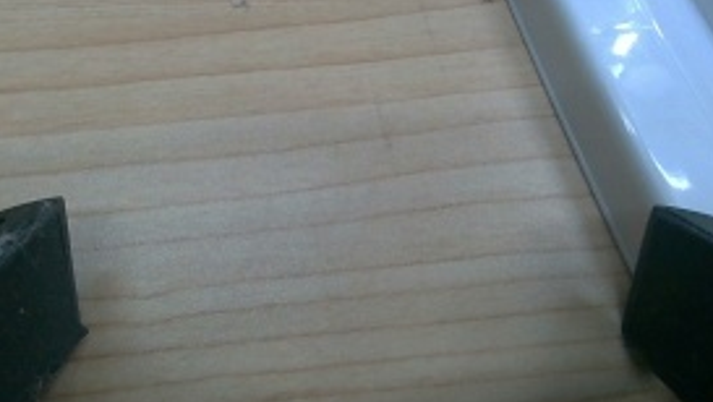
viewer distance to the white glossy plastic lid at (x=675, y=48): 0.130 meters
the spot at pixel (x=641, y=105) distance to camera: 0.121 meters
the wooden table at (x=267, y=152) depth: 0.112 meters
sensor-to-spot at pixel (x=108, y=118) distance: 0.112 meters
